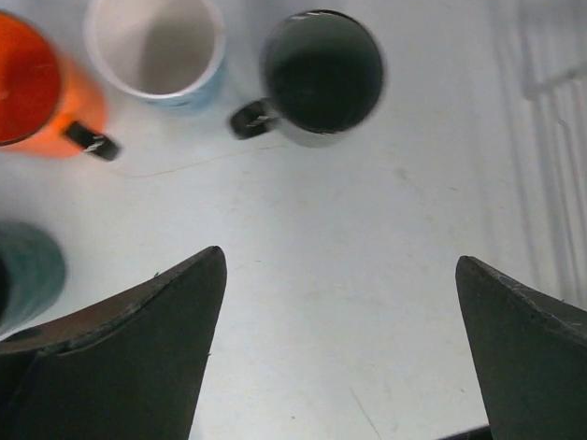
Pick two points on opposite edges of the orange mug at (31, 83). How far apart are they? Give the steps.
Physical size ≈ 8.4 cm
Opposite edges: (28, 153), (35, 28)
Apparent size = sqrt((35 - 28)^2 + (153 - 28)^2) = 125 px
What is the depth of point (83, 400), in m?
0.070
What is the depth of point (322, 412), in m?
0.376
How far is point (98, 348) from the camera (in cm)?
7.4
